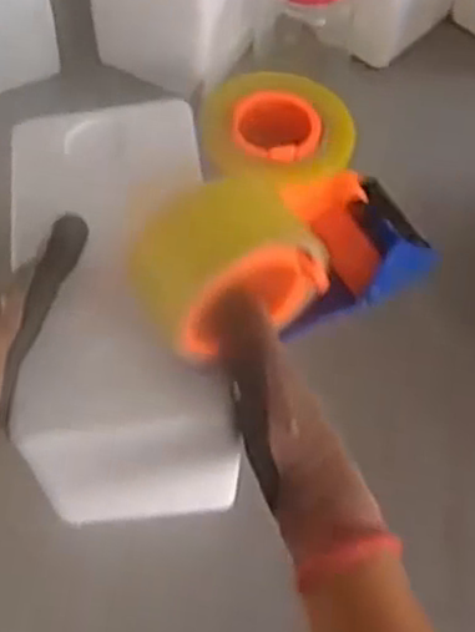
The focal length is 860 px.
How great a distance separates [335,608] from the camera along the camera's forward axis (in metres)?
0.391

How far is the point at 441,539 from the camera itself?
585 millimetres

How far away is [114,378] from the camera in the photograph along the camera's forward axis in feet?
1.531

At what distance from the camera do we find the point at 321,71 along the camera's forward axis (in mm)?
794

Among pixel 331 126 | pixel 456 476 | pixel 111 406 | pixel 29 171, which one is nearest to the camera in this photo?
pixel 111 406

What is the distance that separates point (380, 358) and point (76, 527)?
0.772 ft

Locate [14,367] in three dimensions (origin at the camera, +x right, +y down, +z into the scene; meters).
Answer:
(-0.114, 0.026, 0.434)

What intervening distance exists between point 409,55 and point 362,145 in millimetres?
91

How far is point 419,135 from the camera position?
31.20 inches

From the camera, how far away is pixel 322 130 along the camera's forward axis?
692 millimetres

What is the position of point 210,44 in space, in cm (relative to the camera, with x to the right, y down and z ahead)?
(-2.3, -22.9, 70.6)

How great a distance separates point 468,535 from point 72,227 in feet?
1.062

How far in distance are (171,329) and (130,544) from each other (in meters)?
0.209

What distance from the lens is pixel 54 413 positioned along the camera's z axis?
45.5 centimetres

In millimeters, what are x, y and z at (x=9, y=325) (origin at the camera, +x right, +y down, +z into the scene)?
(-114, 5, 425)

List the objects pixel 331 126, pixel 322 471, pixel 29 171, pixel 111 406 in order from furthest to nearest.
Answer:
pixel 331 126 > pixel 29 171 > pixel 111 406 > pixel 322 471

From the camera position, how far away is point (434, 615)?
57.0 centimetres

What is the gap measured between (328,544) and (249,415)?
0.068 m

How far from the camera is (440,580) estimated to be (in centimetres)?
57.6

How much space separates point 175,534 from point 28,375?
17.1 centimetres

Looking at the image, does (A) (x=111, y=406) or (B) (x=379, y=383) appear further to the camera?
(B) (x=379, y=383)

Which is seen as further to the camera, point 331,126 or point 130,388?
point 331,126

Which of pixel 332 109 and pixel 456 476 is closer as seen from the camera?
pixel 456 476
